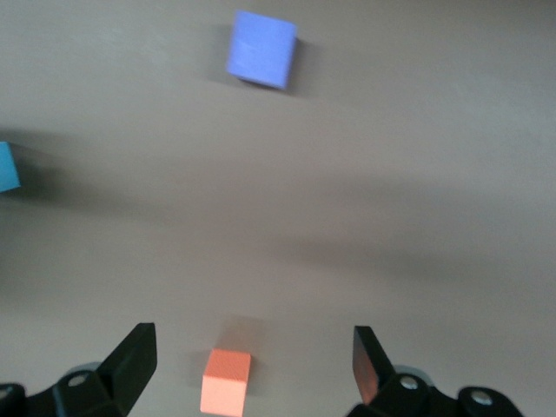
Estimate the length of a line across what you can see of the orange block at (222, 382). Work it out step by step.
Real size ≈ 6.1 cm
Edge pixels: (203, 379), (246, 386)
Apparent size = √((246 - 203)² + (386 - 379)²) = 44 px
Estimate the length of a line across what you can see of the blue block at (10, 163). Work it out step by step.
Real size ≈ 5.2 cm
Edge pixels: (10, 149), (10, 189)
Apparent size = 189 - 149 = 40 px
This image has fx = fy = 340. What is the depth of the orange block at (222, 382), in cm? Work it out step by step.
Depth = focal length · real size / apparent size = 340 · 6.1 / 44 = 47.1 cm
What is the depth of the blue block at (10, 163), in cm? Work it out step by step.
Depth = focal length · real size / apparent size = 340 · 5.2 / 40 = 44.2 cm
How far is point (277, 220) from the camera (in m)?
0.451
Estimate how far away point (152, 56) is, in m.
0.397
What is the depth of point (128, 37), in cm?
39.1
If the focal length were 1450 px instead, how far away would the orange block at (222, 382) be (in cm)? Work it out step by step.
Depth = focal length · real size / apparent size = 1450 · 6.1 / 44 = 201.0 cm
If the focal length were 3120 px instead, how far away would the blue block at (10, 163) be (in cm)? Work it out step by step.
Depth = focal length · real size / apparent size = 3120 · 5.2 / 40 = 405.6 cm
